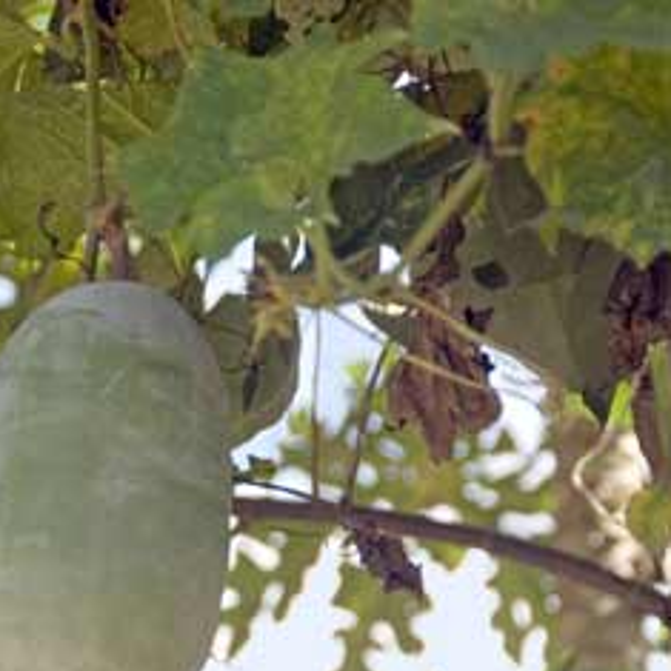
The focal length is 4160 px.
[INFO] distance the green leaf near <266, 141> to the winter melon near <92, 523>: 0.3 m
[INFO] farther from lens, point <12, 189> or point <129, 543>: point <12, 189>
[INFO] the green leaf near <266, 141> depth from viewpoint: 2.5 m
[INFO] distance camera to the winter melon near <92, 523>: 2.7 m
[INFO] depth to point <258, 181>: 2.5 m
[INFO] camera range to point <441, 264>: 3.3 m
